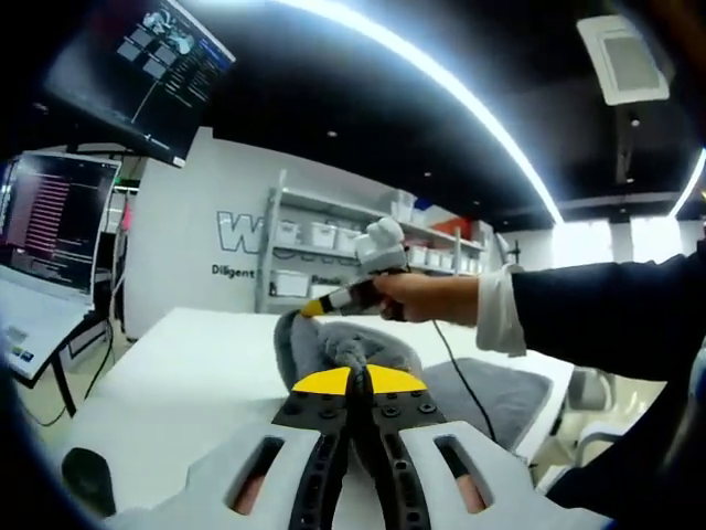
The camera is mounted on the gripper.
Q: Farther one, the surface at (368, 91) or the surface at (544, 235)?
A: The surface at (544, 235).
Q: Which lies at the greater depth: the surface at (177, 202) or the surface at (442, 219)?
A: The surface at (442, 219).
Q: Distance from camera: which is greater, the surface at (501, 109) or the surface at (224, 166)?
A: The surface at (224, 166).
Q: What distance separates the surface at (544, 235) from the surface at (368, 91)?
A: 5.48 meters.
